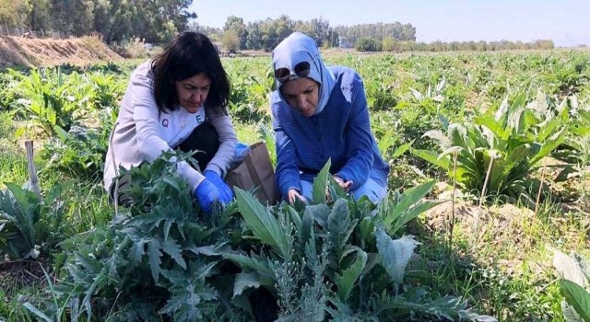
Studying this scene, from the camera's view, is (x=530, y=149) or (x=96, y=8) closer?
(x=530, y=149)

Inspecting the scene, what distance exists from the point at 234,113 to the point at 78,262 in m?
4.52

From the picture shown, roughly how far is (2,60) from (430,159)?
28.7 m

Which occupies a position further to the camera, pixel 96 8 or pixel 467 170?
pixel 96 8

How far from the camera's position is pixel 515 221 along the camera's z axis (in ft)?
8.94

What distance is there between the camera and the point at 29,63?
27938 mm

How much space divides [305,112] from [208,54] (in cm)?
63

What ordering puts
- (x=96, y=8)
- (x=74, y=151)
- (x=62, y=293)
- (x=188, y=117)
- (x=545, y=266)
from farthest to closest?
1. (x=96, y=8)
2. (x=74, y=151)
3. (x=188, y=117)
4. (x=545, y=266)
5. (x=62, y=293)

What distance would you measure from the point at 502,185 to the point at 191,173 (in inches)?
81.0

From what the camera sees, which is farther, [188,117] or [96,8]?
[96,8]

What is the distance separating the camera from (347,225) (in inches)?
68.5

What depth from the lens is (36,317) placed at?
1.77m

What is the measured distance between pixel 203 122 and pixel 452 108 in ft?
11.5

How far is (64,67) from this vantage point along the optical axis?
53.6ft

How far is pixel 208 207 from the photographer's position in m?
2.20

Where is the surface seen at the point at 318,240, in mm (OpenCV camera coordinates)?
(91, 308, 1814)

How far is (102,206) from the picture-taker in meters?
2.78

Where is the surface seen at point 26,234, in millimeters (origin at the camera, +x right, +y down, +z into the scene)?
(-1296, 354, 2270)

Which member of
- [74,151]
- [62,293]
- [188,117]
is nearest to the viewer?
[62,293]

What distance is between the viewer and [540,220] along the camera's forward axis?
2703 millimetres

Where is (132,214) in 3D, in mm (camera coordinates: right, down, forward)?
(-693, 230, 2004)

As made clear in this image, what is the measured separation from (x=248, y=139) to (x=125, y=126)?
2306 mm

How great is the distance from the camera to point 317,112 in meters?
2.79
